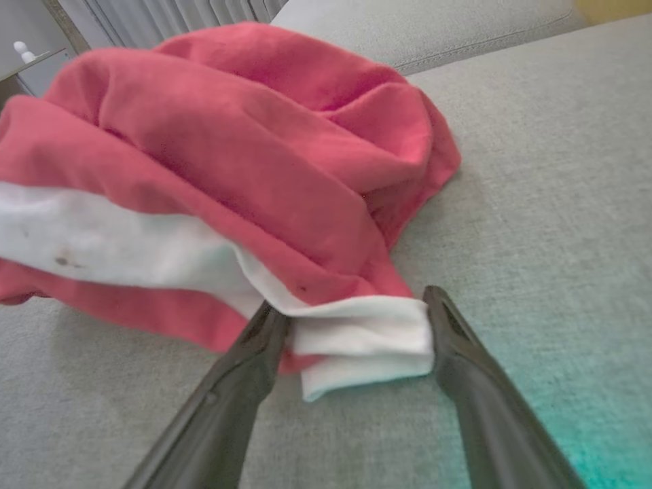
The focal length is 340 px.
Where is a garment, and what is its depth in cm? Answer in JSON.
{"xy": [216, 170], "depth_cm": 8.7}
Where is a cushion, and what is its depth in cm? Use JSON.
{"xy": [415, 34], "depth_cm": 42.6}
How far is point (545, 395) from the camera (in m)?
0.08
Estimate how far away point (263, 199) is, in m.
0.09
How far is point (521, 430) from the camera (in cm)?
6.0
